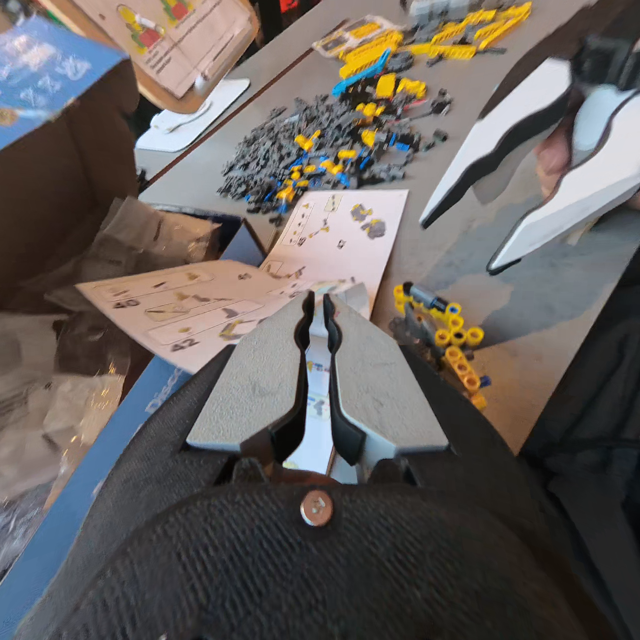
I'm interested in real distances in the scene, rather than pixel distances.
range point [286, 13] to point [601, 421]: 3.181m
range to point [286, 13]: 2.120m
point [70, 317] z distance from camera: 0.219m
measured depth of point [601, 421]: 0.243m
